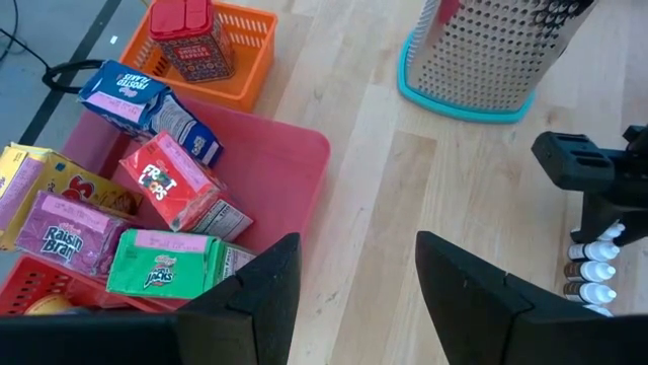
[request] Next, the distance between the pink tray at (274, 163) and the cereal boxes at (167, 188). Answer in cm. No need to be exact.
[reply] About 14 centimetres apart.
[request] In terms of depth, which comes first from the camera: the surface at (108, 296) or the cereal boxes at (167, 188)?
[reply] The closer one is the cereal boxes at (167, 188).
[request] Do you think the surface at (62, 275) or the surface at (108, 58) is closer to the camera?
[reply] The surface at (62, 275).
